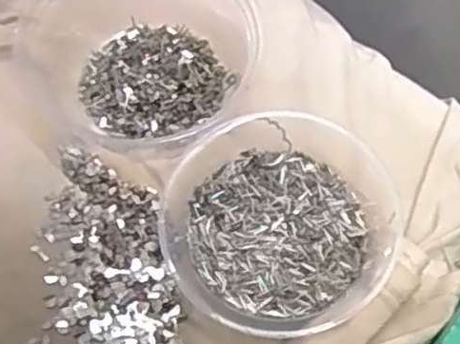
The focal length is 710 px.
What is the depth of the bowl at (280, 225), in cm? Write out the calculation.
Edge pixels: (158, 225), (403, 225)
True size ≈ 13.5 cm
Size in pixels = 403 − 158 = 245 px
Depth = focal length × true size / size in pixels = 710 × 13.5 / 245 = 39.1 cm
